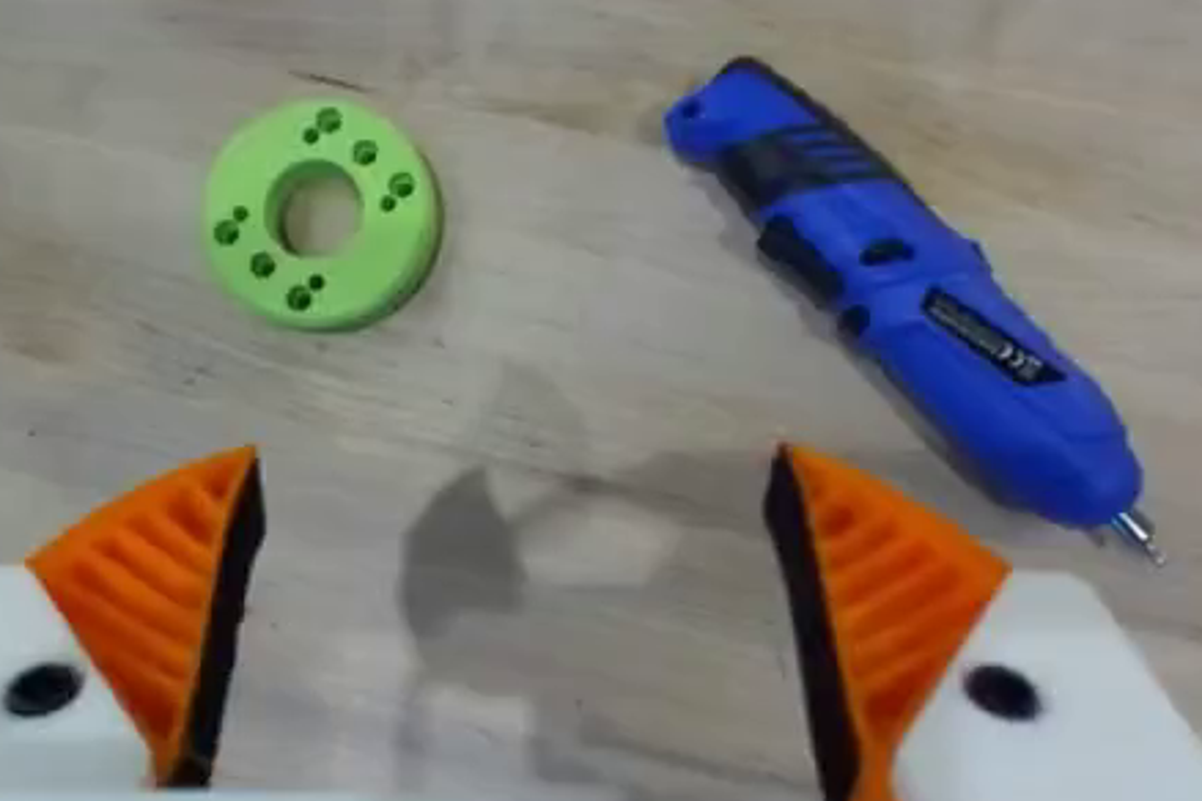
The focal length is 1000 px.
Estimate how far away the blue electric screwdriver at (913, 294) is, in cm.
36.1
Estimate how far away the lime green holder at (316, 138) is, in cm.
38.1
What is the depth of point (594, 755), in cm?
37.3
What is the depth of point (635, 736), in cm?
37.2
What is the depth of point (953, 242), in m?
0.335
